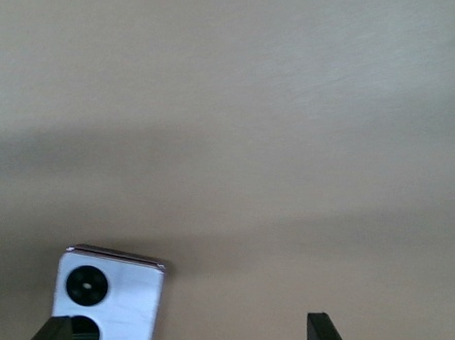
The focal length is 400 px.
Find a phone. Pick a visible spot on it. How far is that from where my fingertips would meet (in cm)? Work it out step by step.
Where the fingertips would meet: pixel (190, 321), depth ≈ 16.4 cm
Phone: pixel (112, 307), depth ≈ 29.2 cm
Ahead = object depth - fingertip depth = 29.2 - 16.4 = 12.8 cm
Right of the fingertips ≈ -6.6 cm
Down from the fingertips ≈ 3.7 cm
Distance = √(ahead² + right² + down²) = √(12.8² + (-6.6)² + 3.7²) = 14.9 cm
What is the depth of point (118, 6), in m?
0.27
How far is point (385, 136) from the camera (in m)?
0.29
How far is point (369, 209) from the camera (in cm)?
30.3
